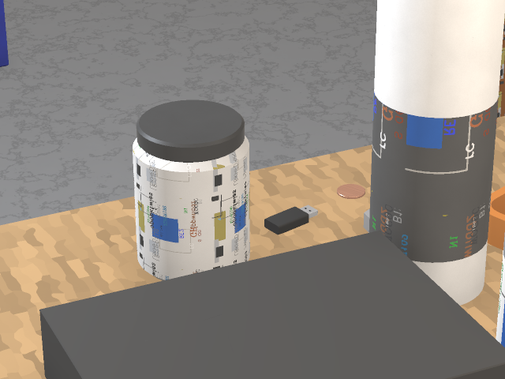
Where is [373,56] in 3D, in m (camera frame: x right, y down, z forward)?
(0.281, -0.308, 3.609)

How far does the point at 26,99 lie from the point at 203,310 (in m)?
2.430

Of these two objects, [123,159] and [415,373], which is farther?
[123,159]

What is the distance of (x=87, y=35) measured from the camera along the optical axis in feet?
12.228

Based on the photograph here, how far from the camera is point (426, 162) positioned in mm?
1085

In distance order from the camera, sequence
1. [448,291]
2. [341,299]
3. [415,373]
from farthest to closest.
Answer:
[448,291], [341,299], [415,373]

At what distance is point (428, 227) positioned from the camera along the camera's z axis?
1.109m

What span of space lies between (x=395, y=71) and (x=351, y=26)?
2.729 m

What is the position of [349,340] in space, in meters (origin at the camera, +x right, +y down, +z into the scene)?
(0.063, 0.098, 1.005)

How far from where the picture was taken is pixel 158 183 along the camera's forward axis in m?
1.131

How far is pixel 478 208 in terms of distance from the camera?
3.660 feet

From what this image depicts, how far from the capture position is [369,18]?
3.819 meters

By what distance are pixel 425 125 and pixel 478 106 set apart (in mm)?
39

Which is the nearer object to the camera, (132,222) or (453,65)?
(453,65)

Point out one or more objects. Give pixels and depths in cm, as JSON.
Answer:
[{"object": "coin", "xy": [351, 191], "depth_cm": 130.0}, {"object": "jar", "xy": [191, 188], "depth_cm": 112.5}]

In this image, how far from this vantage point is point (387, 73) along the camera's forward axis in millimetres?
1076

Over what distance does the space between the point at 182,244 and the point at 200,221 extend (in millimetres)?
23

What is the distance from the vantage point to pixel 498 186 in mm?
1311
